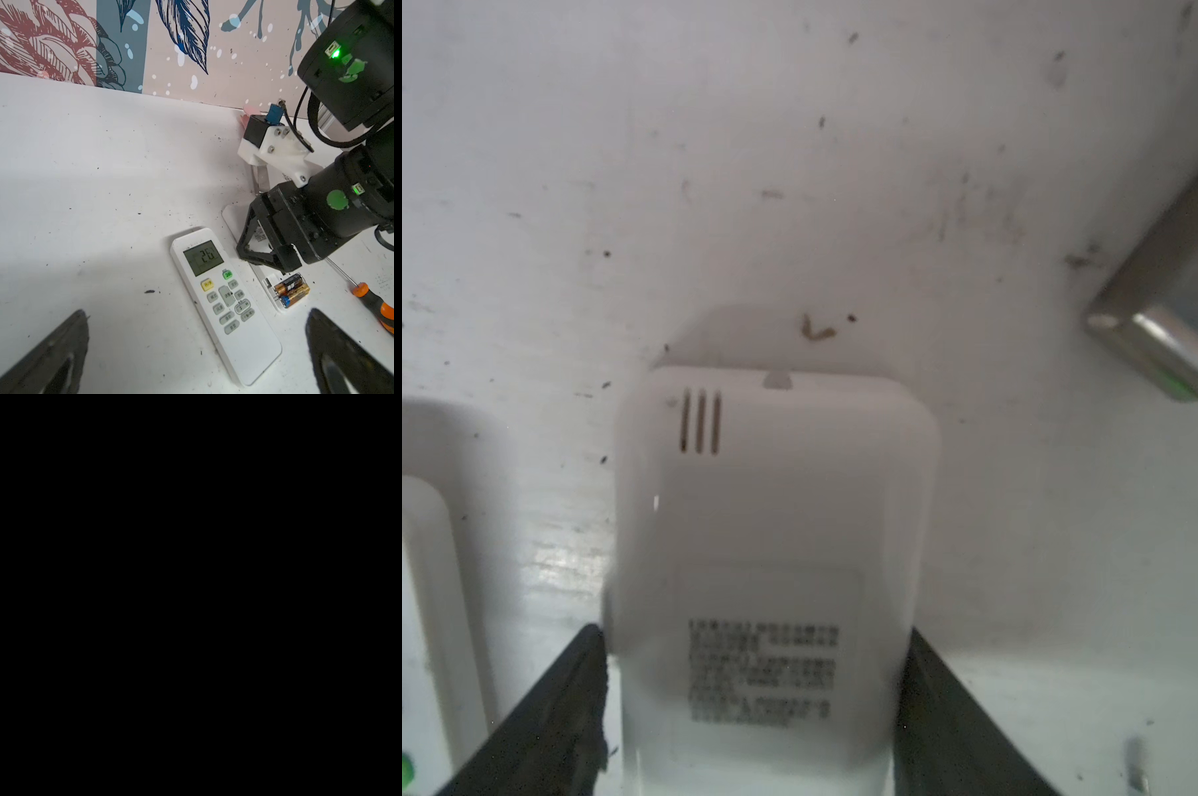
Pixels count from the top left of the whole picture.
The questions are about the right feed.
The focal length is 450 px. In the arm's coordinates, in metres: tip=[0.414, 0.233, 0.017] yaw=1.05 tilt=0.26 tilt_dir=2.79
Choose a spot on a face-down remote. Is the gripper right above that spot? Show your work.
Face-down remote: at (769, 496)
Spot straight below the gripper: (744, 646)
Offset right in the image ~ 0.005 m
Offset up in the image ~ 0.039 m
Image right, in the arm's axes = (cos(yaw), sin(yaw)) = (cos(1.05), sin(1.05)) = (0.498, 0.867)
Image up, in the arm's axes = (-sin(yaw), cos(yaw)) = (-0.867, 0.498)
Move = offset right * image right + offset up * image up = 0.005 * (0.498, 0.867) + 0.039 * (-0.867, 0.498) = (-0.031, 0.024) m
New position = tip + move = (0.414, 0.233) + (-0.031, 0.024) = (0.383, 0.257) m
Length of the move = sqrt((-0.031)**2 + 0.024**2) = 0.039 m
Lined up (within 0.02 m)? 0.039 >= 0.02, so no
